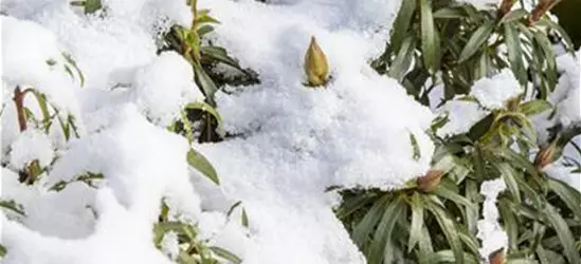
**distance camera the narrow dark green leaf located at (515, 53)
Measure in millimetres.**
1161 mm or so.

**How far from the narrow dark green leaf located at (515, 53) is the yellow flower bud located at (315, 64)? Measure in millimetres.**
Roughly 177 mm in a straight line.

**How far away from the viewer does the spot at (383, 156) sit? Measure in millimetres.**
I'd say 1065 mm.

**Taking depth into account, what's the distance between the spot at (272, 195) and the spot at (538, 172)? Measure in millimetres.**
240 mm

**Measure the straight-line distance from the spot at (395, 66) to the spot at (383, 156). Measure in millimetres.**
About 108 mm, straight-line.

**the spot at (395, 66) further than 2300 mm from cam
True or false?**
False

